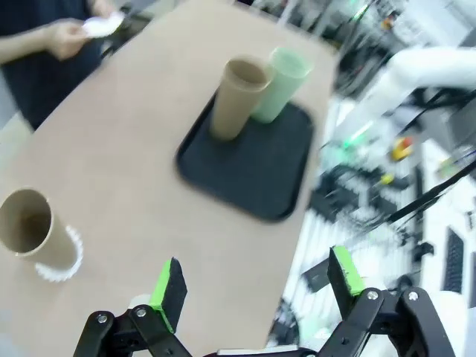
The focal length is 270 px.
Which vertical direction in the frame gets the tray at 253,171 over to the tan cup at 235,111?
up
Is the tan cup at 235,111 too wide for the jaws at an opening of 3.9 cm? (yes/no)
yes
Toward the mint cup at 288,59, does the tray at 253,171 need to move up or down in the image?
up
